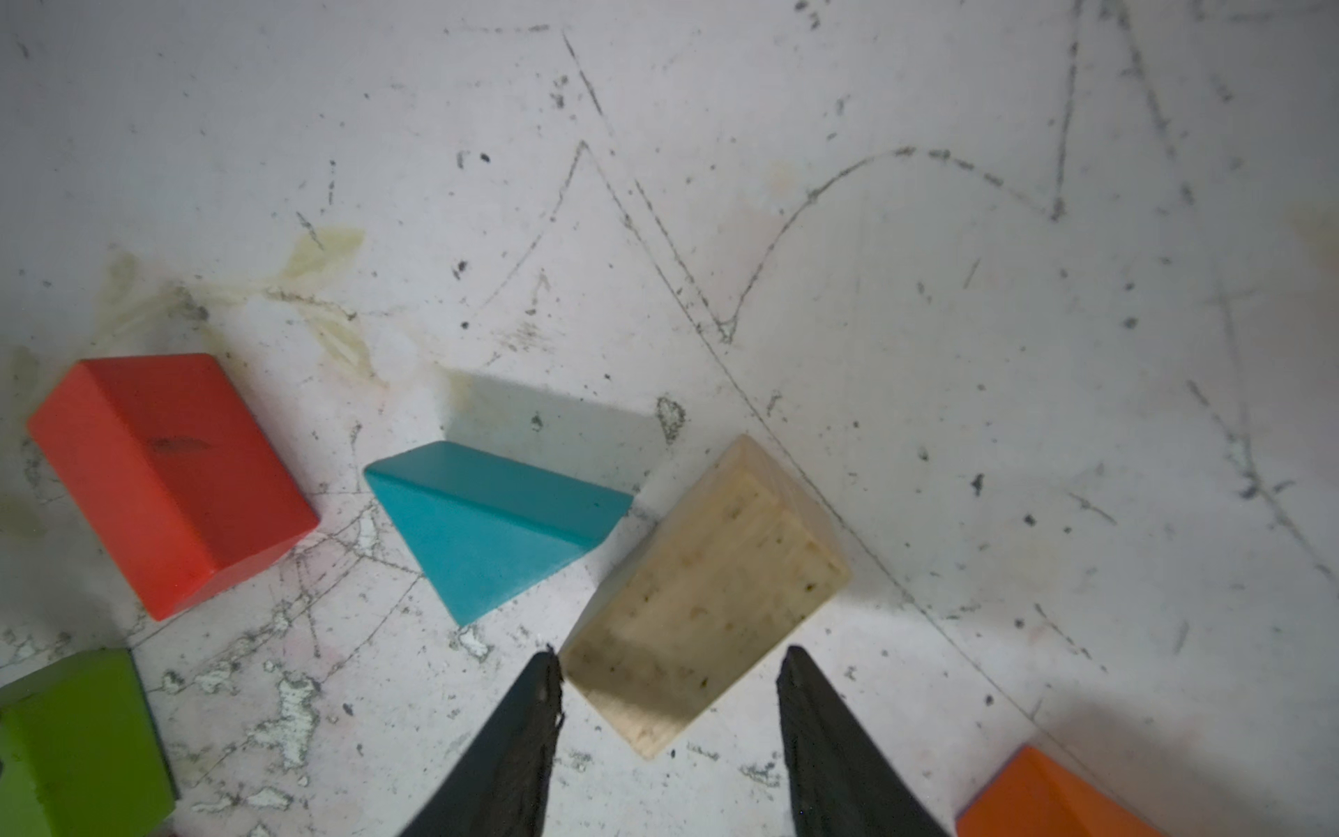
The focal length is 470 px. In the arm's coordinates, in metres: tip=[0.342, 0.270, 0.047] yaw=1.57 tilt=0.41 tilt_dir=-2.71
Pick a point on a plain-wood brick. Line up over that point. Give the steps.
Plain-wood brick: at (706, 591)
Where the gripper would land: (668, 672)
Error right in the image ≈ 0.008 m
Error up in the image ≈ 0.017 m
Image right, in the arm's axes = (cos(yaw), sin(yaw)) = (cos(1.57), sin(1.57)) = (0.001, 1.000)
Image up, in the arm's axes = (-sin(yaw), cos(yaw)) = (-1.000, 0.001)
Move = error right × image right + error up × image up = 0.008 × (0.001, 1.000) + 0.017 × (-1.000, 0.001) = (-0.017, 0.008) m
Goal = tip + move = (0.342, 0.270) + (-0.017, 0.008) = (0.325, 0.278) m
Distance to move = √((-0.017)² + 0.008²) = 0.019 m
Lined up before moving (within 0.02 m)? 0.019 < 0.02, so yes
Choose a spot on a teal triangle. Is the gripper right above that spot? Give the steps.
Teal triangle: at (493, 529)
Where the gripper would land: (668, 672)
Error right in the image ≈ -0.037 m
Error up in the image ≈ 0.026 m
Image right, in the arm's axes = (cos(yaw), sin(yaw)) = (cos(1.57), sin(1.57)) = (0.001, 1.000)
Image up, in the arm's axes = (-sin(yaw), cos(yaw)) = (-1.000, 0.001)
Move = error right × image right + error up × image up = -0.037 × (0.001, 1.000) + 0.026 × (-1.000, 0.001) = (-0.026, -0.037) m
Goal = tip + move = (0.342, 0.270) + (-0.026, -0.037) = (0.316, 0.233) m
Distance to move = √((-0.026)² + (-0.037)²) = 0.045 m
Lined up (within 0.02 m)? 0.045 ≥ 0.02, so no
